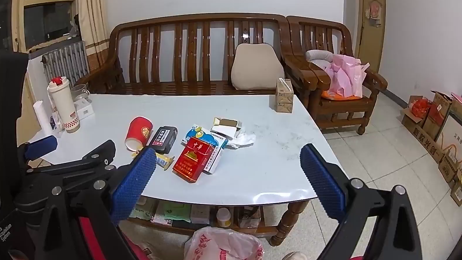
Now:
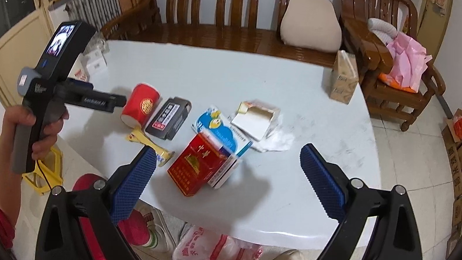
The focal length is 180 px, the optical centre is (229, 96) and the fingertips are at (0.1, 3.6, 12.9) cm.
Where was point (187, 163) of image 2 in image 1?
[187, 157]
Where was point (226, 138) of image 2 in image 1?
[210, 140]
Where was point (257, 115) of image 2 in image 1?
[227, 125]
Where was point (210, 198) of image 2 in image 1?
[208, 180]
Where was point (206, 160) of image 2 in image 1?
[201, 150]
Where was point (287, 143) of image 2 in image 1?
[251, 139]
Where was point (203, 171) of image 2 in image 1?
[200, 158]
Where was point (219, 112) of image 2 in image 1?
[200, 127]
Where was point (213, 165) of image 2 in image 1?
[206, 152]
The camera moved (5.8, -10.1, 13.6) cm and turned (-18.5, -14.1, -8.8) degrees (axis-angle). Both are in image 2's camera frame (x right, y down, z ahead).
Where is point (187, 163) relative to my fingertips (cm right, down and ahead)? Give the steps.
Same point in image 1: (187, 157)
Lens distortion: small
Without the rotation = (187, 157) rotated by (18.5, 14.1, 8.8) degrees = (229, 93)
Shift in y = 93 - 163 = -70 px
Pixels from centre = 93 - 96 = -3 px
Depth = (focal length × move down - pixels from centre × move ahead) / shift = (180 × (-10.1) - (-3) × 13.6) / (-70) = (-1818 - (-40.8)) / (-70) = -1777.2 / (-70) = 25.4 cm
Right of the camera ≈ -6.4 cm
Down from the camera ≈ 10.1 cm
Offset = (right, down, depth) - fingertips = (-6.4, 10.1, 25.4) - (0.1, 3.6, 12.9) = (-6.5, 6.5, 12.5) cm
Between the fingers? no
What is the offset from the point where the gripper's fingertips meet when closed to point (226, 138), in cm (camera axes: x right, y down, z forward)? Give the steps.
Same point in image 1: (210, 140)
Lens distortion: small
Without the rotation = (210, 140) rotated by (18.5, 14.1, 8.8) degrees = (253, 81)
Shift in y = 81 - 138 = -57 px
Pixels from centre = 81 - 96 = -15 px
Depth = (focal length × move down - pixels from centre × move ahead) / shift = (180 × (-10.1) - (-15) × 13.6) / (-57) = (-1818 - (-204)) / (-57) = -1614 / (-57) = 28.3 cm
Right of the camera = (x - centre x) × depth / focal length = (226 - 229) × 28.3 / 180 = -0.5 cm
Down from the camera = (y - centre y) × depth / focal length = (138 - 96) × 28.3 / 180 = 6.6 cm
Offset = (right, down, depth) - fingertips = (-0.5, 6.6, 28.3) - (0.1, 3.6, 12.9) = (-0.6, 3.0, 15.4) cm
Between the fingers? no
